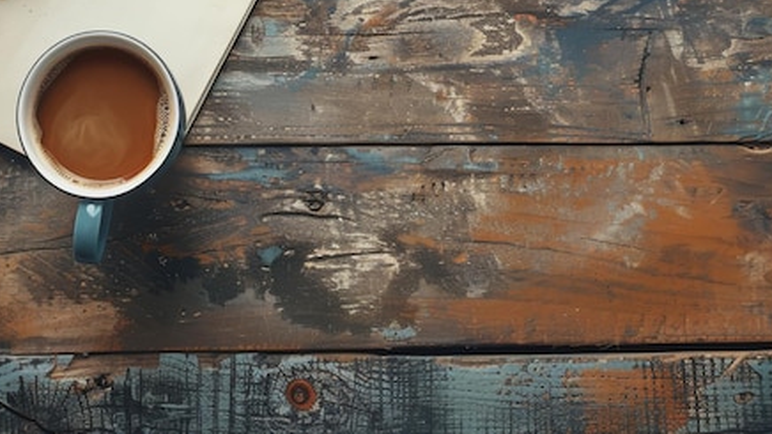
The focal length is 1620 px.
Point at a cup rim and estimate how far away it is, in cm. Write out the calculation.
Pixel: (38, 84)
Edge pixels: (84, 197), (107, 31)
Span in pixels = √((107 - 84)² + (197 - 31)²) = 168 px
Physical span ≈ 9.1 cm
Distance = focal length · physical span / span in pixels = 1620 · 9.1 / 168 = 87.8 cm
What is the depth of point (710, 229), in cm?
95.5
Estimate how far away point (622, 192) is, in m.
0.954
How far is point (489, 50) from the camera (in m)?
0.962
